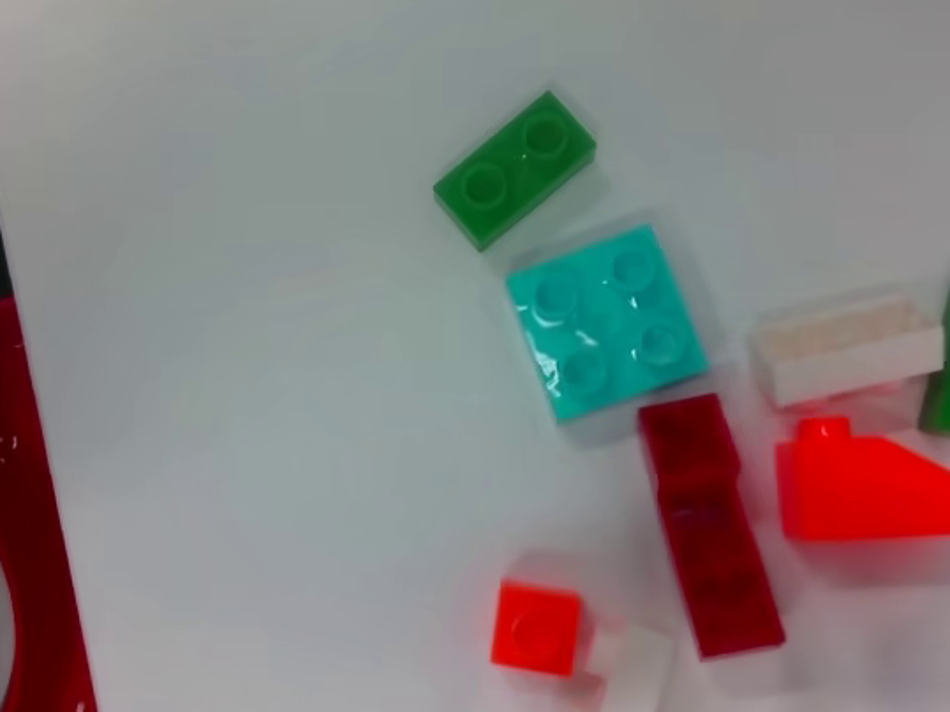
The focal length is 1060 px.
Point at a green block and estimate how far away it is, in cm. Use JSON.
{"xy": [536, 152], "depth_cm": 21.7}
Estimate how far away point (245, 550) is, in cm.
22.2
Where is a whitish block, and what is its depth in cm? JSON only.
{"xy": [853, 346], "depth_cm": 20.4}
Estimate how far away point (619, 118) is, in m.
0.226
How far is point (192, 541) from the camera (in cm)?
22.4
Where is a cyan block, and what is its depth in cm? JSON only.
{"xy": [603, 314], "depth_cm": 21.2}
